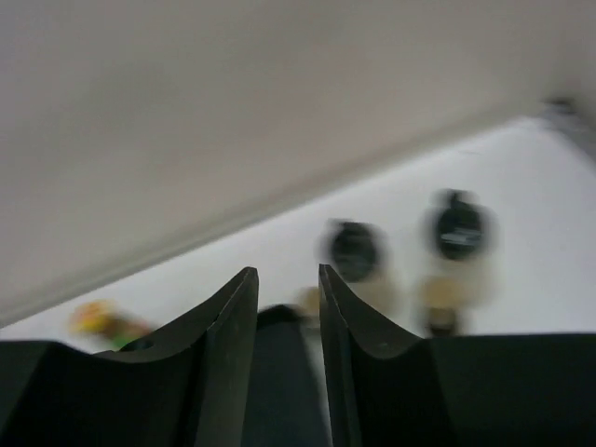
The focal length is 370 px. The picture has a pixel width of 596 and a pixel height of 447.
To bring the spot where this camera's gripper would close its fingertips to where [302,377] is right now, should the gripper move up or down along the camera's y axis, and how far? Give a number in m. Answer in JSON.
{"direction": "down", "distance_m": 0.155}

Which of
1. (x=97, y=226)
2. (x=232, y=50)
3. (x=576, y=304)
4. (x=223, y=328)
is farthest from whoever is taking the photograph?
(x=97, y=226)

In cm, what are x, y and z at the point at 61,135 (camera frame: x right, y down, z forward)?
(-30.9, -11.9, 47.1)

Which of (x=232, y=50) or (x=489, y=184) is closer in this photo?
(x=232, y=50)

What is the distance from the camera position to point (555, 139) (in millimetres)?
493

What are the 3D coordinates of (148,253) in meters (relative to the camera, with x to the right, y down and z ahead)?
(-0.276, 0.049, 0.666)

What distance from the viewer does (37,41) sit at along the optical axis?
389 mm

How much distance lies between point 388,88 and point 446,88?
88 millimetres

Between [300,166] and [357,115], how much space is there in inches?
4.56

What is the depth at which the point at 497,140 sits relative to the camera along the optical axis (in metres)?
0.530

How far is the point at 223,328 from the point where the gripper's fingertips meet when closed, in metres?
0.066

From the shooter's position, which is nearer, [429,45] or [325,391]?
[325,391]

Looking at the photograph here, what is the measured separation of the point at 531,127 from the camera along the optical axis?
20.61 inches

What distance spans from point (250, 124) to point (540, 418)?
20.14 inches

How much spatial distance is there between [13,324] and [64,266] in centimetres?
18.4

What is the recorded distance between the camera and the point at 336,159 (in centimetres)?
58.1

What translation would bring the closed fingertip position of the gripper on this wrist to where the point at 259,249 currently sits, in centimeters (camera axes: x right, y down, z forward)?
(-5.8, 1.6, 42.7)

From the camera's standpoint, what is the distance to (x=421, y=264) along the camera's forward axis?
45.4 cm

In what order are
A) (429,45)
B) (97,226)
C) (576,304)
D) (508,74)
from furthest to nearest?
(97,226) > (508,74) > (429,45) > (576,304)

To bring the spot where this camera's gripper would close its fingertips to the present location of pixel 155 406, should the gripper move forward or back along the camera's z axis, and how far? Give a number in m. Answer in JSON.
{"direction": "back", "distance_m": 0.098}

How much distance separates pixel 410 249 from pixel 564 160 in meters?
0.230

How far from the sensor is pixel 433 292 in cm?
26.6

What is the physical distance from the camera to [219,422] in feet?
0.248

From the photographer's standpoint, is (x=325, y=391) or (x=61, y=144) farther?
(x=61, y=144)

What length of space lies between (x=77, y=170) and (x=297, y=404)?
43.1 centimetres

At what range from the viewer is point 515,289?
1.291 feet

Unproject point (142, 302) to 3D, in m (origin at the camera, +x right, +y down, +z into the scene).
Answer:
(-0.260, 0.125, 0.602)
